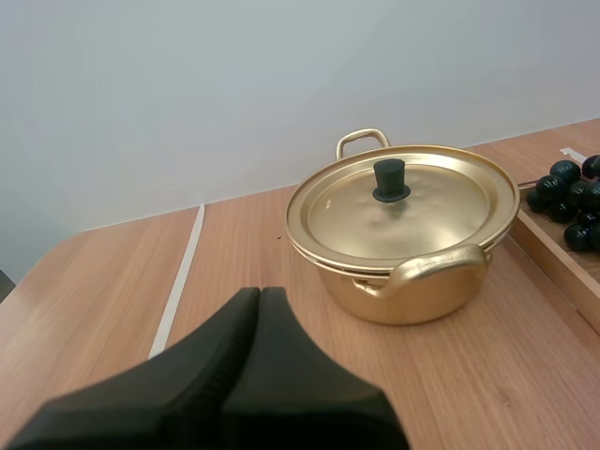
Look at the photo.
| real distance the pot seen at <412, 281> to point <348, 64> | 31 cm |
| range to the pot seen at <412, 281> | 19 cm |
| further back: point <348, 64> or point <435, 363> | point <348, 64> |
